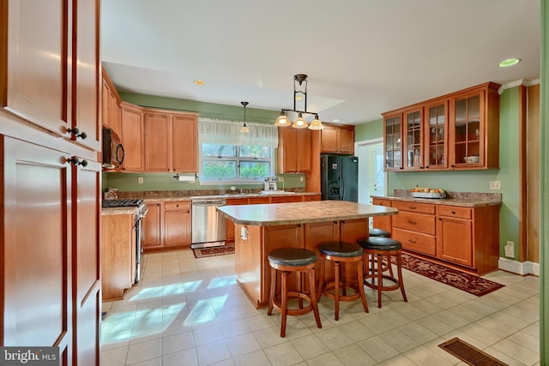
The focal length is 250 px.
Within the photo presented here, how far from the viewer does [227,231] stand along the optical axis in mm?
4559

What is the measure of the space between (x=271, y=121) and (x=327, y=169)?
1.61 m

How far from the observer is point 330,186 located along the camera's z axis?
5.45 metres

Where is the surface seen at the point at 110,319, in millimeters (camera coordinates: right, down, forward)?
(-1428, 1185, 2160)

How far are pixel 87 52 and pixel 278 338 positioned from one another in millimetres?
2110

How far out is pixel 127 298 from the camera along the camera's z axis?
2.54 meters

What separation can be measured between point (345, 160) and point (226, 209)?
3.73 metres

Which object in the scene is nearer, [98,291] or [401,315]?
[98,291]

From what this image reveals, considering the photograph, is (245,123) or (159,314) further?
(245,123)

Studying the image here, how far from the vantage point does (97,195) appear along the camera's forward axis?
120cm

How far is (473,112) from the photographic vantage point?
134 inches

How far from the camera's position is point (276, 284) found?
2.40m

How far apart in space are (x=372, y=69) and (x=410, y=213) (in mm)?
2320

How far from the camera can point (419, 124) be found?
13.4 feet

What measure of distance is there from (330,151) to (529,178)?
3224 mm

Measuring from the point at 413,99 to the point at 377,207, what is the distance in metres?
2.21

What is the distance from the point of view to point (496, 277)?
3.10m

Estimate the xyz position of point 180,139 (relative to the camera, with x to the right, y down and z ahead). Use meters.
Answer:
(-1.68, -0.78, 4.44)

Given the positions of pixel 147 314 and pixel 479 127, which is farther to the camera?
pixel 479 127

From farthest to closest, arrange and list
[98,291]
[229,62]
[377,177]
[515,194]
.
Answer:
1. [377,177]
2. [515,194]
3. [229,62]
4. [98,291]

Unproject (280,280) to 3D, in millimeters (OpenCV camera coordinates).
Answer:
(54, 944, 2400)

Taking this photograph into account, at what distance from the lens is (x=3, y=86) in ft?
1.62

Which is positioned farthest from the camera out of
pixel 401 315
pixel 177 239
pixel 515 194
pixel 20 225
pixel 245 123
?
pixel 245 123
